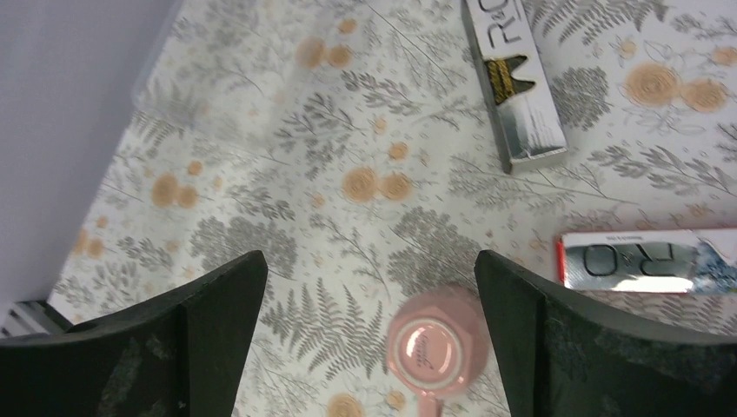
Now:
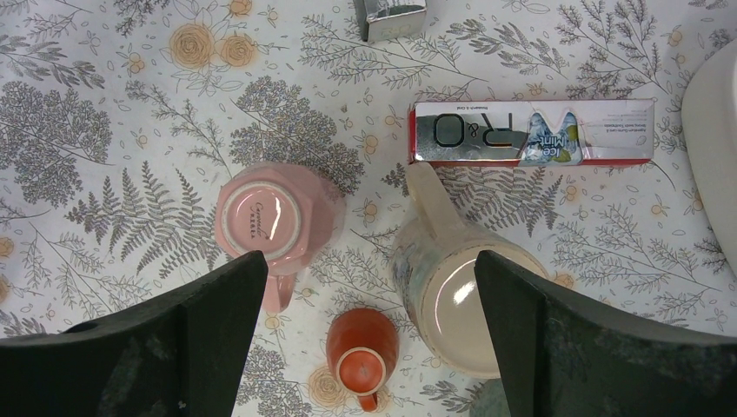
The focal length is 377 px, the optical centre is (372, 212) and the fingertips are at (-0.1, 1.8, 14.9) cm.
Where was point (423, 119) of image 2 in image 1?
[571, 249]
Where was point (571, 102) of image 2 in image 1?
out of view
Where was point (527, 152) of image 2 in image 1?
[696, 283]
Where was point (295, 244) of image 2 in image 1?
[457, 377]
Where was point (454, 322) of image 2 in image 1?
out of view
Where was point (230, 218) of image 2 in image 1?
[401, 348]
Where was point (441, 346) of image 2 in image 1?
out of view
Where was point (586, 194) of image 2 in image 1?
out of view
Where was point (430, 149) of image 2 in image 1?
[580, 278]
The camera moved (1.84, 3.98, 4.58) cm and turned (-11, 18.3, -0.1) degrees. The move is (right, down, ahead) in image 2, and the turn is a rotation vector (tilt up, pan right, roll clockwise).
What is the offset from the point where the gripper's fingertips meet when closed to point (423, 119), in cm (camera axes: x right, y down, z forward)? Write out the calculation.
Match in image 1: (571, 249)
Lens distortion: small
Corrected for the turn = (571, 249) rotated by (11, -18.3, 0.1) degrees = (435, 176)
Parallax in y = 176 − 119 = 57 px
Pixels from centre = 176 − 212 = -36 px
Depth = (focal length × move down − pixels from centre × move ahead) / parallax = (377 × 3.98 − (-36) × 4.58) / 57 = (1500.46 − (-164.88)) / 57 = 1665.34 / 57 = 29.2 cm
Right of the camera = (x − centre x) × depth / focal length = (423 − 372) × 29.2 / 377 = 4.0 cm
Down from the camera = (y − centre y) × depth / focal length = (119 − 212) × 29.2 / 377 = -7.2 cm
Offset = (right, down, depth) − fingertips = (4.0, -7.2, 29.2) − (-0.1, 1.8, 14.9) = (4.1, -9.0, 14.3) cm
If I closed now, would that point be between the fingertips? no
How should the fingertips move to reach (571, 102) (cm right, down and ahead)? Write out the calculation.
Match in image 1: out of view, so can't triangulate
Depth ≈ 28.7 cm
Right of the camera ≈ 15.3 cm
Down from the camera ≈ -8.5 cm
Offset = (right, down, depth) − fingertips = (15.3, -8.5, 28.7) − (-0.1, 1.8, 14.9) = (15.4, -10.3, 13.8) cm
If I closed now, would that point be between the fingertips? no
